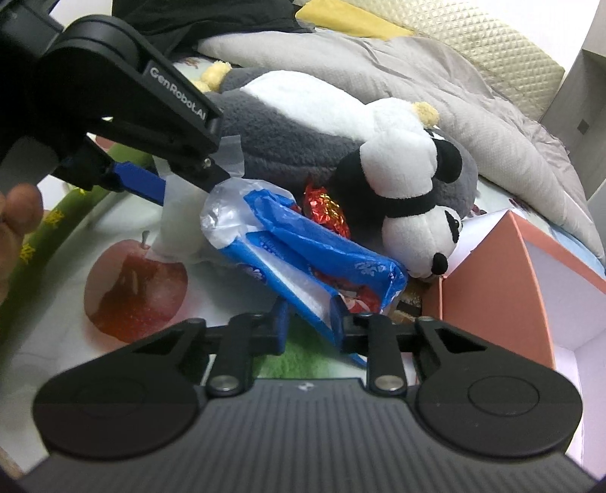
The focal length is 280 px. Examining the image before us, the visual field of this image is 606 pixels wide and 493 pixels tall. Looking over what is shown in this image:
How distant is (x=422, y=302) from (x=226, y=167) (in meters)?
0.20

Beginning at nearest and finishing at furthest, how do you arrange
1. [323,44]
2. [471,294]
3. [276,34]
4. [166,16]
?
[471,294]
[166,16]
[276,34]
[323,44]

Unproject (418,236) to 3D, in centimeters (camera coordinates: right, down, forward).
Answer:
(7.6, 0.1, 18.4)

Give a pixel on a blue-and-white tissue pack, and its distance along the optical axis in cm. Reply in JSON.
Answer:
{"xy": [303, 243], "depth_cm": 14.2}

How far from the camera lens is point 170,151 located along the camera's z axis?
4.89 inches

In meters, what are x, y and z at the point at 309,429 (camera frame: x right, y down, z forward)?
(0.000, 0.036, 0.043)

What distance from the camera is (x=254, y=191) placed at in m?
0.15

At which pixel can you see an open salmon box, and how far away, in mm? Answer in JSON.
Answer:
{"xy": [500, 288], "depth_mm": 146}

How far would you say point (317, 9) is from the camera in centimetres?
119.4

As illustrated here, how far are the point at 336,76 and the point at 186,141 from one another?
398 mm

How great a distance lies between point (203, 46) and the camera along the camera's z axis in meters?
0.47

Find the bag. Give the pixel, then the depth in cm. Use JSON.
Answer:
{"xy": [178, 228], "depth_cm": 18.2}

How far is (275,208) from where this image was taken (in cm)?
14.5

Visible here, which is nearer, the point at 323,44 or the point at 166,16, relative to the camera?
the point at 166,16

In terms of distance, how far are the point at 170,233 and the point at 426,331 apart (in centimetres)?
17.3

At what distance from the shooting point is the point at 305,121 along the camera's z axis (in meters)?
0.21

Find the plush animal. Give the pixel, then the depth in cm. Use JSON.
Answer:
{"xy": [288, 125], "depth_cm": 20.2}

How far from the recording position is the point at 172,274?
0.20 meters

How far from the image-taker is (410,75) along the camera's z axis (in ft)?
1.88

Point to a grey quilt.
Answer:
[417,76]

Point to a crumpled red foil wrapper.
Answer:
(326, 209)

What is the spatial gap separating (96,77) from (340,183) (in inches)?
7.14

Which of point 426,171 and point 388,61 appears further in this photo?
point 388,61
